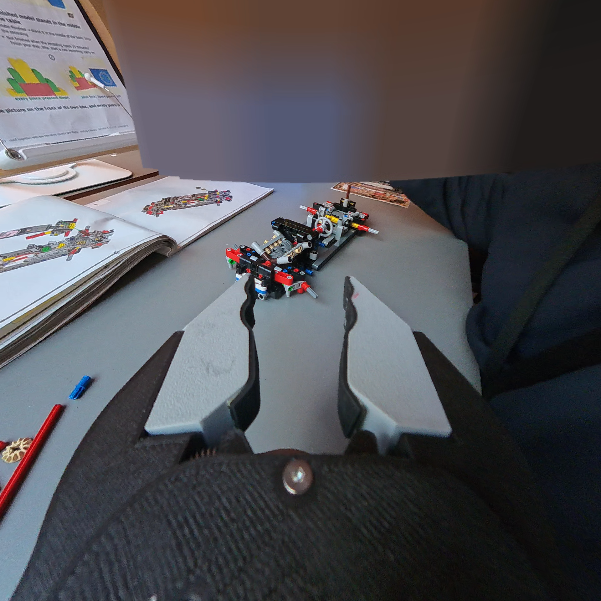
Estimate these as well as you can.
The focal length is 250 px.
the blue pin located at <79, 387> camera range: 6.9 in
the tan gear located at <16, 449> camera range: 5.9 in
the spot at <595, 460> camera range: 6.1 in
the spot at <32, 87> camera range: 13.1 in
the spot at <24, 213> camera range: 11.5 in
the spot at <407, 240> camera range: 15.5 in
